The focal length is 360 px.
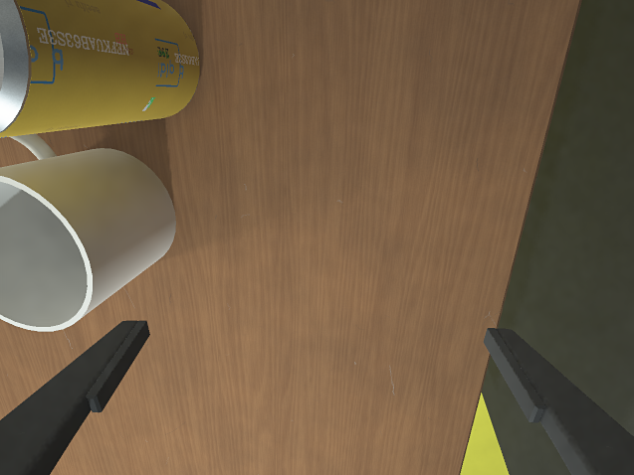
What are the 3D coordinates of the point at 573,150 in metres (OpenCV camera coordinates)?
(0.314, -0.107, 0.446)

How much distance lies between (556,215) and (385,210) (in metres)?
0.362

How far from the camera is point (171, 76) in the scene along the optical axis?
186mm

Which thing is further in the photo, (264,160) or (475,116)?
(264,160)

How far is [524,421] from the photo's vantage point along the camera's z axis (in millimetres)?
514

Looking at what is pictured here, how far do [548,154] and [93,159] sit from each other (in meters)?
0.547

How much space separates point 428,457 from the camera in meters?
0.302

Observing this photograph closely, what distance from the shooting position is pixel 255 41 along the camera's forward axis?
20.7 cm

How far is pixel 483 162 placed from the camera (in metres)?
0.211

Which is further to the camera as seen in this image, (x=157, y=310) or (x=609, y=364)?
(x=609, y=364)

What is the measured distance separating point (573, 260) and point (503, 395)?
0.939ft

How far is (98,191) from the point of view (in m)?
0.198

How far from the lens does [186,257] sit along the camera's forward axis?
0.268 meters

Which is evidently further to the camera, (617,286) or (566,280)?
(566,280)

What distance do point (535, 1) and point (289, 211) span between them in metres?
0.172

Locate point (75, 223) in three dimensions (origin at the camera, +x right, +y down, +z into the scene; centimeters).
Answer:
(-11.7, -0.7, 17.7)

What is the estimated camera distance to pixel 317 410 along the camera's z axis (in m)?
0.303
